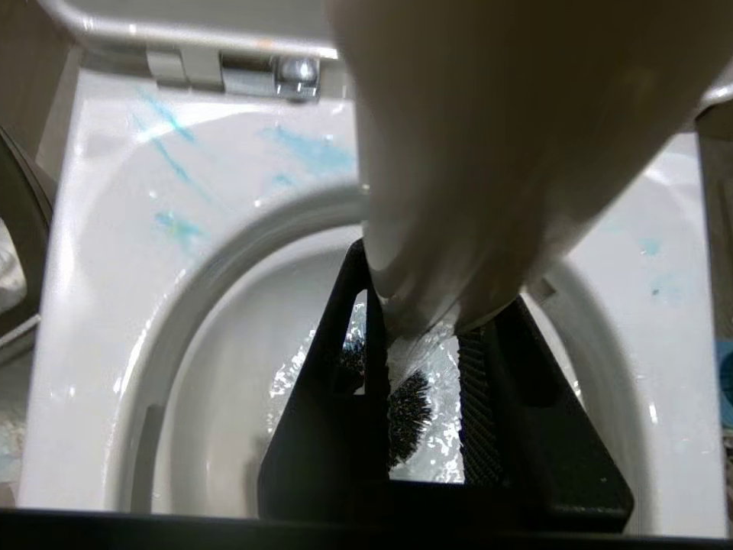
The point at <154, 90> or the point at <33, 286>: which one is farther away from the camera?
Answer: Depth comparison of the point at <154, 90> and the point at <33, 286>: the farther is the point at <33, 286>.
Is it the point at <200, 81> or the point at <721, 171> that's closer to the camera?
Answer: Comparing how far the point at <200, 81> and the point at <721, 171> are from the camera, the nearer is the point at <200, 81>.
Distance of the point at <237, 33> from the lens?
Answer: The distance between the lens and the point at <237, 33> is 0.262 metres.
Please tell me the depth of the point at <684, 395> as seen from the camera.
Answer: By my estimate, the point at <684, 395> is 0.282 metres from the camera.
